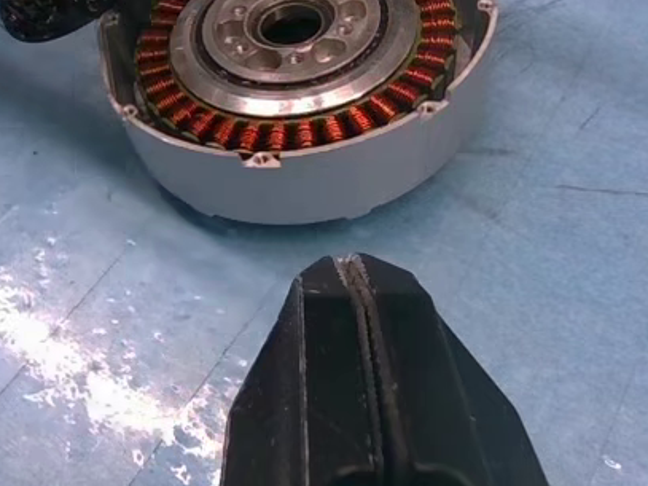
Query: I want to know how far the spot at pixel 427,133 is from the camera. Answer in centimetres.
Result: 13.0 cm
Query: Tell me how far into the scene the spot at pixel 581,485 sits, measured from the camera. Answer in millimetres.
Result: 120 mm
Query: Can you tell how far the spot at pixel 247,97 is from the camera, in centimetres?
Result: 13.7 cm
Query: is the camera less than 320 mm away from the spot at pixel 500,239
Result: Yes
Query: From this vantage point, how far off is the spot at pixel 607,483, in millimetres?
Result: 120 mm
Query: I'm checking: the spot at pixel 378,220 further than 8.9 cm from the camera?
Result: Yes
